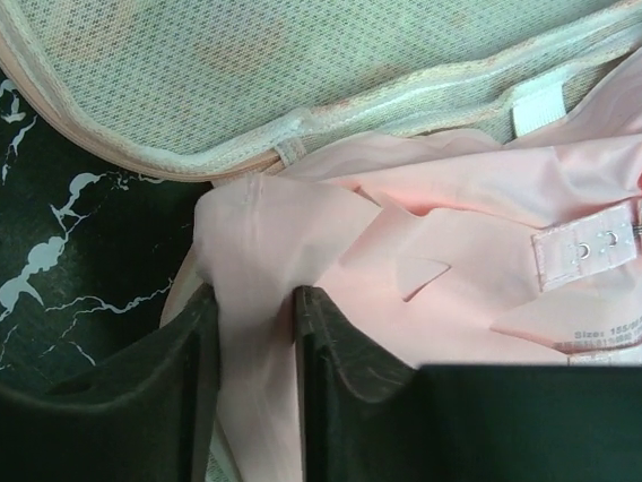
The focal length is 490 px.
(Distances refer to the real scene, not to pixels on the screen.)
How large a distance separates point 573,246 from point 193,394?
14.6cm

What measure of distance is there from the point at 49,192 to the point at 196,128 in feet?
0.166

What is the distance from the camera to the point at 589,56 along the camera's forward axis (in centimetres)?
17.9

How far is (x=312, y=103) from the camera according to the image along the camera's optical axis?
16.8cm

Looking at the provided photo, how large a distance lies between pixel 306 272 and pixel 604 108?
0.124 metres

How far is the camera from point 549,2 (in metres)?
0.188

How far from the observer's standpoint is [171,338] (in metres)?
0.097

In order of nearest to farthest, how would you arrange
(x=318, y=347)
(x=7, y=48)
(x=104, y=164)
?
1. (x=318, y=347)
2. (x=7, y=48)
3. (x=104, y=164)

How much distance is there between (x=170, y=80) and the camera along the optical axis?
15.3cm

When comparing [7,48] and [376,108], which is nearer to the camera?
[7,48]

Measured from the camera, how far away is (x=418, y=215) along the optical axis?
0.169m

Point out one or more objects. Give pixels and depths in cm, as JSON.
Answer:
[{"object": "bra", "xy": [485, 213], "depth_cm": 17.3}]

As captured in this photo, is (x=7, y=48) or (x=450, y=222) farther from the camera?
(x=450, y=222)

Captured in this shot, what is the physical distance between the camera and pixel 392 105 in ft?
0.530

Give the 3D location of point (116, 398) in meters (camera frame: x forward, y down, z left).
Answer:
(0.062, 0.020, 0.026)

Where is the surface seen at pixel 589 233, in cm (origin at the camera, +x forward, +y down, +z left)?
(18.0, -0.3, -9.5)

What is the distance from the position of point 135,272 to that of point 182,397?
0.091m

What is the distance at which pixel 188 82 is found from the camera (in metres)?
0.154
